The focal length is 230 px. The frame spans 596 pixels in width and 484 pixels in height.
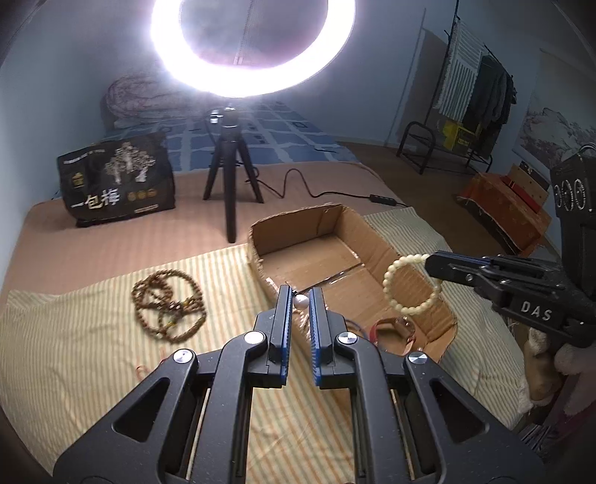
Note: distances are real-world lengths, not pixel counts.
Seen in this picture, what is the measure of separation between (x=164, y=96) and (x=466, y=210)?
2.01 m

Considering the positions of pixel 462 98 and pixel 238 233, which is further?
pixel 462 98

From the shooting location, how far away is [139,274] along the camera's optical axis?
26.7 centimetres

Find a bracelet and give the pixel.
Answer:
(409, 285)

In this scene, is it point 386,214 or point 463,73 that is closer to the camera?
point 386,214

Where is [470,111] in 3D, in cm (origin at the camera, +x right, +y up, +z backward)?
(168.0, 120.3, -152.8)

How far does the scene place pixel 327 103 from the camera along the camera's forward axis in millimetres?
1593

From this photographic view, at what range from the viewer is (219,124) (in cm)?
29.1

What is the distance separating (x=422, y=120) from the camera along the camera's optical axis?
1949 millimetres

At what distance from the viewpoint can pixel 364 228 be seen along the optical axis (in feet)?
1.11

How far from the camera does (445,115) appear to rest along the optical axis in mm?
1472

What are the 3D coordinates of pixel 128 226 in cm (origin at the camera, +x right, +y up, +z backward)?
(-30.6, 1.5, -33.1)

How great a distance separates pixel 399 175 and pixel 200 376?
1772mm

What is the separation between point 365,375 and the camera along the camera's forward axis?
2.37 inches

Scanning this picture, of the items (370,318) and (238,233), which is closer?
(370,318)

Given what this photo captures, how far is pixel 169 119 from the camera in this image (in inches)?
32.60

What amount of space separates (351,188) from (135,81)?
989mm

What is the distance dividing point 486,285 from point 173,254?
368 millimetres

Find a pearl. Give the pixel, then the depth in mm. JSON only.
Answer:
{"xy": [301, 301], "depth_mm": 122}
